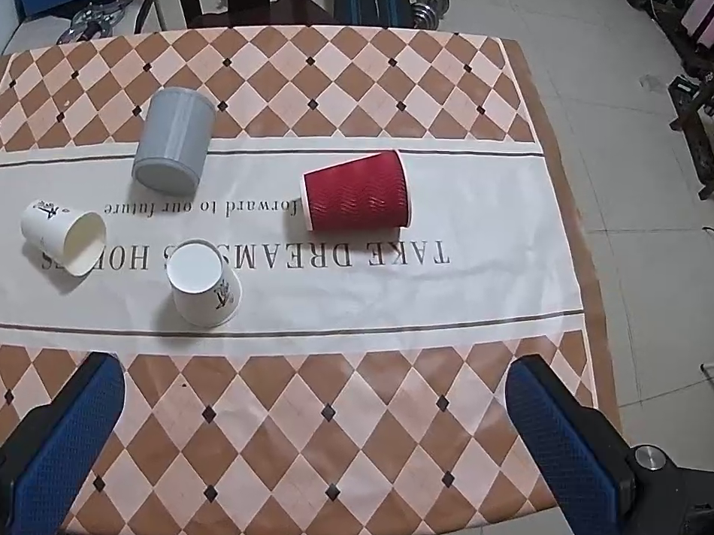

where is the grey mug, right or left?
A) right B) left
B)
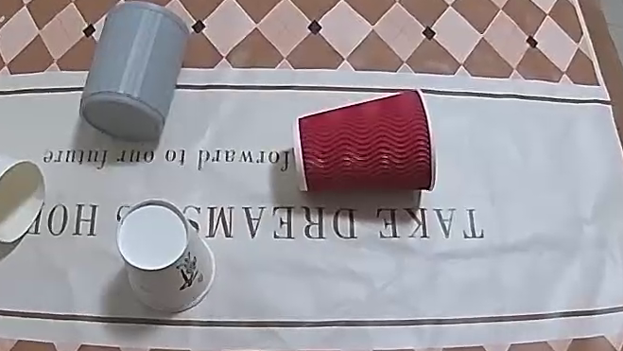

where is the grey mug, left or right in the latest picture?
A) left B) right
A)
